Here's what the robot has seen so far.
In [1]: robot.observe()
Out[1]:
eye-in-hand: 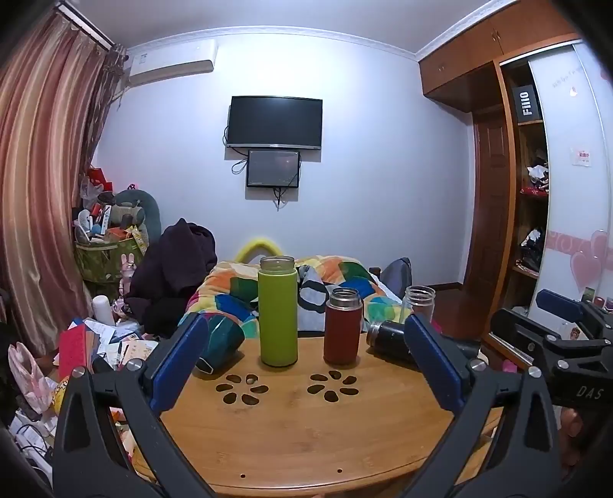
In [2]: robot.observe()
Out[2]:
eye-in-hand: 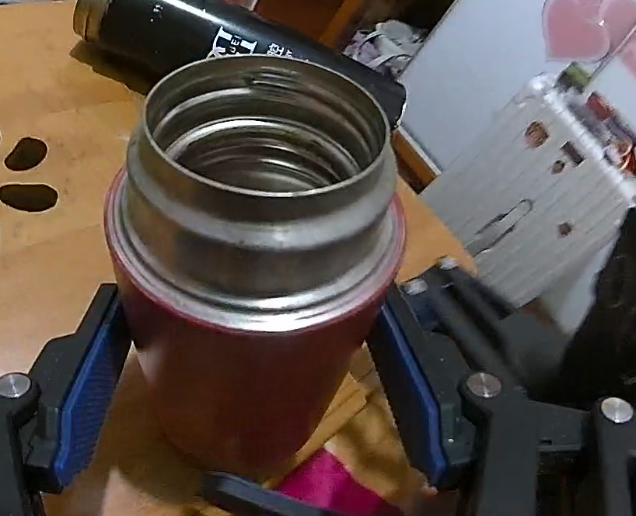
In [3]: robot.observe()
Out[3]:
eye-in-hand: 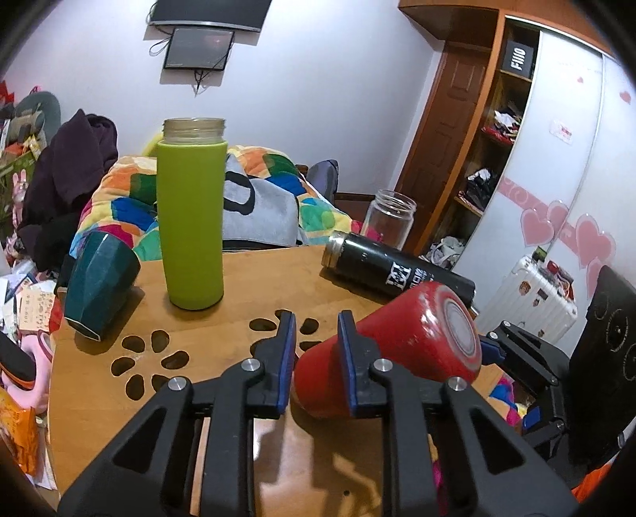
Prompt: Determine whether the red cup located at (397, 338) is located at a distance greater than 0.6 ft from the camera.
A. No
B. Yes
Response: A

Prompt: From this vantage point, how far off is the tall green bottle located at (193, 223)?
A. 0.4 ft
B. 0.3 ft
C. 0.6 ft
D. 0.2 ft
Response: C

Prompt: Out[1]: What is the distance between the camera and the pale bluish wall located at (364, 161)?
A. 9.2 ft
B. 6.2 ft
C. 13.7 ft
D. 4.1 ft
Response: B

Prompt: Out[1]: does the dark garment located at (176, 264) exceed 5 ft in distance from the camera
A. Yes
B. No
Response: B

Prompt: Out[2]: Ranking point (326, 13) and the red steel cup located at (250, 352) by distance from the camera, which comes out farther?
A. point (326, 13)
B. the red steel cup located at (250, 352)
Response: A

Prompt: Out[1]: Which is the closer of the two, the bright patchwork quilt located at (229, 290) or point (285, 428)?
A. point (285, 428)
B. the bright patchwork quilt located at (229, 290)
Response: A

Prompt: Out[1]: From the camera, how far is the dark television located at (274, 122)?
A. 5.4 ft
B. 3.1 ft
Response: A

